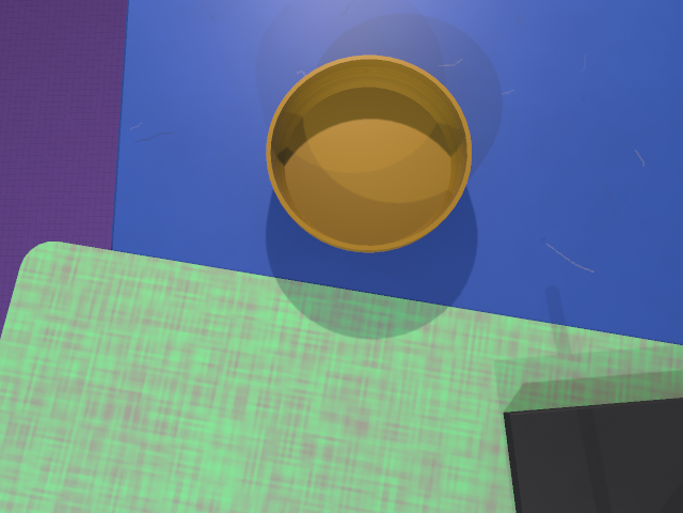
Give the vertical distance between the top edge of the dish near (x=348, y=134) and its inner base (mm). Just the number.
22
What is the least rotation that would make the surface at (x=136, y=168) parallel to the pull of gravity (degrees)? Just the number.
90
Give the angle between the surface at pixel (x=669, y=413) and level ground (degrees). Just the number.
0
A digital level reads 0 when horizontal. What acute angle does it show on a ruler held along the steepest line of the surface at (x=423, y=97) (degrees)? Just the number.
71
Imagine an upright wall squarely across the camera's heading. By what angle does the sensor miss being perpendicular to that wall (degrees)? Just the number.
11
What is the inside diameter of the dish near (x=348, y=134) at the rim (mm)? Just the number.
101
